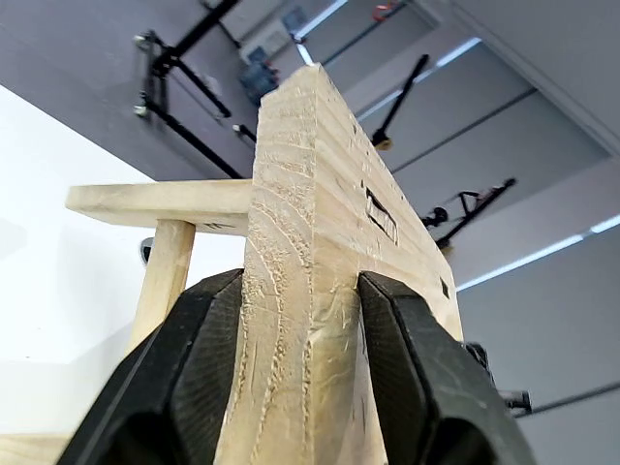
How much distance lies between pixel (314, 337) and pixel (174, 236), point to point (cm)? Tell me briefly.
Pixel (174, 236) lies at a distance from pixel (314, 337) of about 11.9 cm.
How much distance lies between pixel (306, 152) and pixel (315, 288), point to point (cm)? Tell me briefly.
Pixel (315, 288) lies at a distance from pixel (306, 152) of about 4.9 cm.
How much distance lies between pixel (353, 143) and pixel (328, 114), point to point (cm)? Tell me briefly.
Pixel (328, 114) lies at a distance from pixel (353, 143) of about 2.3 cm.
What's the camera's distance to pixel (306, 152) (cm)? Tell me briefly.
Along the camera's viewing axis, pixel (306, 152) is 10.4 cm out.
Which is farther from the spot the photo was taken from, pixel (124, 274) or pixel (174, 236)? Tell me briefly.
Of pixel (124, 274) and pixel (174, 236), the more distant from the viewpoint is pixel (124, 274).
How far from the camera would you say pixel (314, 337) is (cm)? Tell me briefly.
From the viewpoint of this photo, pixel (314, 337) is 8.0 cm away.
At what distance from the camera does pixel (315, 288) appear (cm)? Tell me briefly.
The z-distance from the camera to pixel (315, 288) is 8.5 cm.
